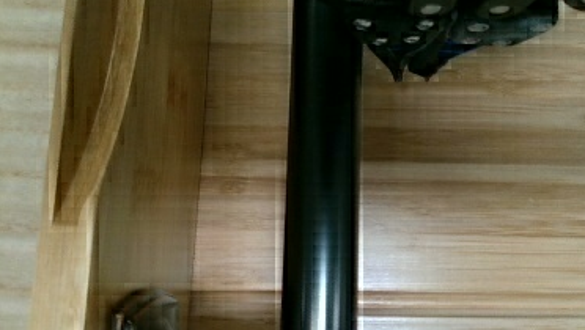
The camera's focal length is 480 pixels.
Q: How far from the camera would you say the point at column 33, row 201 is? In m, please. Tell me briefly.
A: Approximately 0.201 m.
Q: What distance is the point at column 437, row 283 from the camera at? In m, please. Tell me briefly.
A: Maybe 0.192 m.
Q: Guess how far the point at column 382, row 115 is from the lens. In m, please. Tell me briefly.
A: 0.201 m.
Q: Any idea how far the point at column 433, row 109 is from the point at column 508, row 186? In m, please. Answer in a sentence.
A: It comes to 0.044 m.
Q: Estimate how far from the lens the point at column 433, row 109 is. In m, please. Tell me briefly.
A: Roughly 0.201 m.
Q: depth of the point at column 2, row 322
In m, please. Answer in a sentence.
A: Its depth is about 0.192 m.
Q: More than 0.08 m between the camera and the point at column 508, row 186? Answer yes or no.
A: Yes
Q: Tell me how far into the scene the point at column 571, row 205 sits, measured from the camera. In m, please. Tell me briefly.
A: Estimated at 0.192 m.
